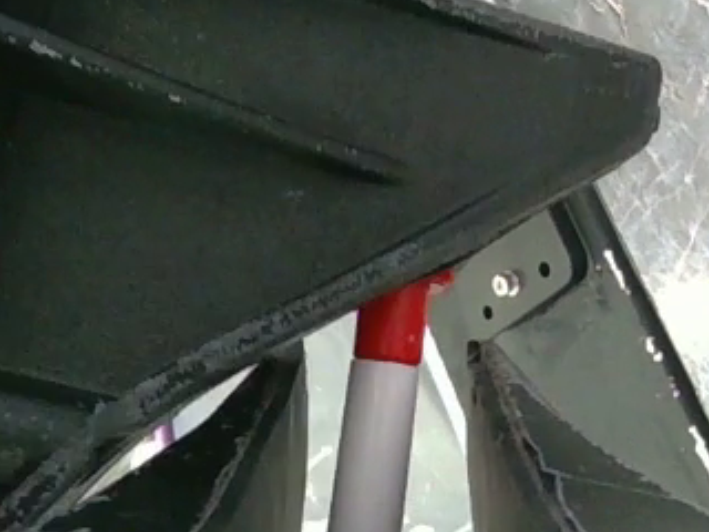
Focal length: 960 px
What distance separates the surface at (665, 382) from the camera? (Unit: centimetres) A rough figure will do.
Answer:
I'd estimate 33 centimetres.
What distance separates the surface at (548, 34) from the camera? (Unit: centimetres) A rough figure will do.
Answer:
I'd estimate 12 centimetres.
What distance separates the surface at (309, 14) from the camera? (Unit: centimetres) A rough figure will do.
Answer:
I'd estimate 12 centimetres.
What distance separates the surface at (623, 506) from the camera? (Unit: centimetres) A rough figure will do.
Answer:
I'd estimate 8 centimetres.
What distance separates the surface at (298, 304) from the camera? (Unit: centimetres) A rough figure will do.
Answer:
I'd estimate 11 centimetres.
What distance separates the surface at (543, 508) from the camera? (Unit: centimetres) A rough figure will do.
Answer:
I'd estimate 8 centimetres.
